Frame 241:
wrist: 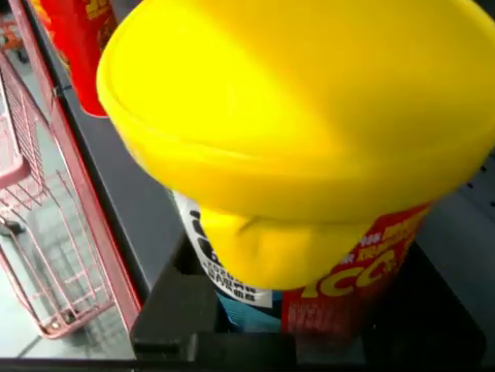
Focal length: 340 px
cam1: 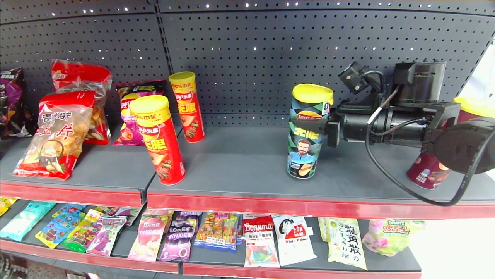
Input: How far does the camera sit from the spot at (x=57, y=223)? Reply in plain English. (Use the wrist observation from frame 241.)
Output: 137.5 cm from the camera.
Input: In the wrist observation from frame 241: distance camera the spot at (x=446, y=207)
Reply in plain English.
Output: 31.9 cm, roughly.
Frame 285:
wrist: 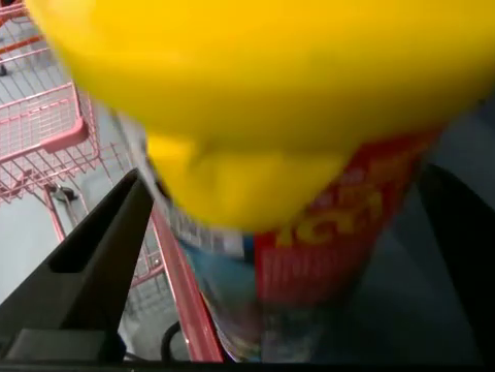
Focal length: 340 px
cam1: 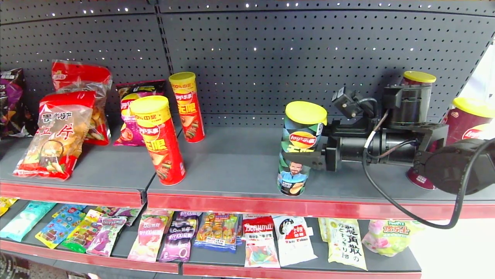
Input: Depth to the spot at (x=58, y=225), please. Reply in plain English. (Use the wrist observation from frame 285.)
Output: 135.7 cm, roughly.
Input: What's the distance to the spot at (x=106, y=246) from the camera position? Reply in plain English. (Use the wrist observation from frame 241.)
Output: 29.2 cm.
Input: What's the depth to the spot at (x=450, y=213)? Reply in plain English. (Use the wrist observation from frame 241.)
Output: Roughly 31.5 cm from the viewpoint.
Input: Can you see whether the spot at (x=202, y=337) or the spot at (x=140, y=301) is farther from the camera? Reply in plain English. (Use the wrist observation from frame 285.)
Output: the spot at (x=140, y=301)
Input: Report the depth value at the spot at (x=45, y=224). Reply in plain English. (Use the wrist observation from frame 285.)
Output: Close to 140.1 cm.
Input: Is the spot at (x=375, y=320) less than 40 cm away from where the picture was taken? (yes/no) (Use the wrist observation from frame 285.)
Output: yes
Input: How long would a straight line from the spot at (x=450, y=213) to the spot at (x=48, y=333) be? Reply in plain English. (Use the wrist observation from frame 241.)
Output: Roughly 122.1 cm.
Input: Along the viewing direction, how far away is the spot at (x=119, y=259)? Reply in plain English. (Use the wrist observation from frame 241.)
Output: I'd estimate 28.1 cm.
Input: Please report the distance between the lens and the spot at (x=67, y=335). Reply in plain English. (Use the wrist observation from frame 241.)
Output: The spot at (x=67, y=335) sits about 112.8 cm away.
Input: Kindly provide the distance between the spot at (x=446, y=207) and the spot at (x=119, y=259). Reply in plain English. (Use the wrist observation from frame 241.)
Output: Close to 29.8 cm.
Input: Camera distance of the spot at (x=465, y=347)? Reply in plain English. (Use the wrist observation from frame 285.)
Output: Close to 20.4 cm.
